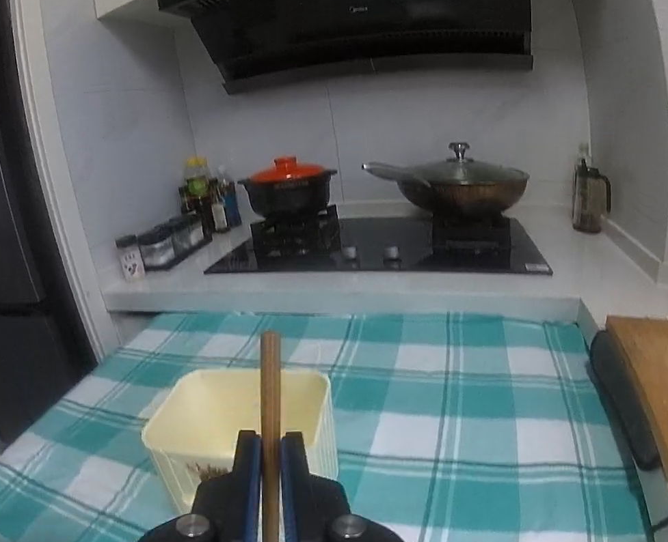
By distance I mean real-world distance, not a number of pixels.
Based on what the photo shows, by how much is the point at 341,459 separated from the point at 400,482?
77 millimetres

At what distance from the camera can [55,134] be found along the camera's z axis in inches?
29.30

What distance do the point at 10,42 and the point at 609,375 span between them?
1259 mm

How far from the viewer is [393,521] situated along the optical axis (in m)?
0.352

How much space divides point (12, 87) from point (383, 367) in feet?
3.145

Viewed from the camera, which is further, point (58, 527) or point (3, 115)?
point (3, 115)

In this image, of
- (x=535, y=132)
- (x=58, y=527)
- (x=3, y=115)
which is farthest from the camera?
(x=535, y=132)

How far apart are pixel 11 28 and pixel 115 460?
93.1cm

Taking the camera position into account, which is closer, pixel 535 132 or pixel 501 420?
pixel 501 420

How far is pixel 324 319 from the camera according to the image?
0.764m

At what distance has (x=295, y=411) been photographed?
16.42 inches

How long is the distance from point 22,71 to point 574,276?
1.206 m

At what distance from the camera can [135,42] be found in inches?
39.60

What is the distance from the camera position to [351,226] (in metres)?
1.152

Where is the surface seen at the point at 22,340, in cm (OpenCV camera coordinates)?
(-91.1, 18.1, 97.7)

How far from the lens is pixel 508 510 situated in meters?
0.345

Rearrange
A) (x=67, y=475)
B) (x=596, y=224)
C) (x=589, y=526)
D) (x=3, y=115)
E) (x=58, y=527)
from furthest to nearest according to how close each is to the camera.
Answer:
1. (x=596, y=224)
2. (x=3, y=115)
3. (x=67, y=475)
4. (x=58, y=527)
5. (x=589, y=526)

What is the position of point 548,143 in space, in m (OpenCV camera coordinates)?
(0.631, -0.384, 1.073)

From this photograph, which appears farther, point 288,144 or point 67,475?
point 288,144

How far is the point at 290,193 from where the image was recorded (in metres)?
0.969

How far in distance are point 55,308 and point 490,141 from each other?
125.8 cm

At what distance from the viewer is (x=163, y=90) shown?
114.6cm

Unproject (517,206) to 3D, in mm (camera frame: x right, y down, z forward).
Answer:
(542, -202, 1150)
